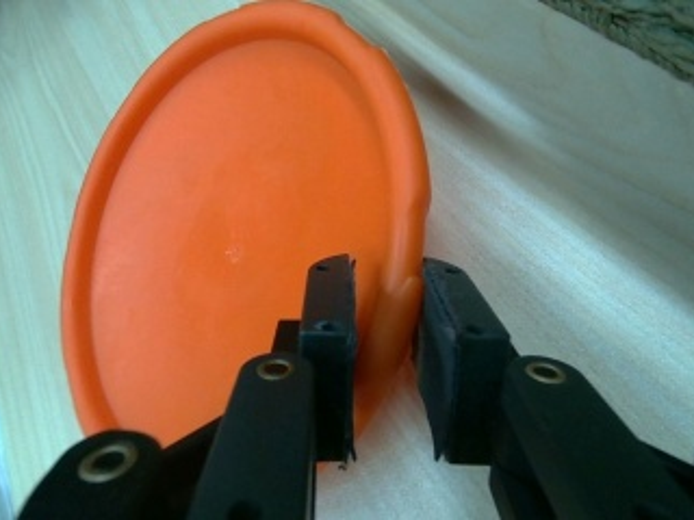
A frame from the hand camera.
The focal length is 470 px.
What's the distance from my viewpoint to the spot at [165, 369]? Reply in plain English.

The spot at [165, 369] lies at roughly 0.148 meters from the camera.

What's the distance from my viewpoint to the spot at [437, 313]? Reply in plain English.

The spot at [437, 313] lies at roughly 0.080 meters from the camera.

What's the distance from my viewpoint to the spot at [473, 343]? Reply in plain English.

The spot at [473, 343] lies at roughly 0.069 meters from the camera.

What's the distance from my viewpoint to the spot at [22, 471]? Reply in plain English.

The spot at [22, 471] lies at roughly 0.174 meters from the camera.

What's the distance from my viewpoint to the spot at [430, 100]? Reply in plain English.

The spot at [430, 100] lies at roughly 0.148 meters from the camera.

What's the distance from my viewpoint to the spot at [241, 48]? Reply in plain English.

The spot at [241, 48] lies at roughly 0.167 meters from the camera.

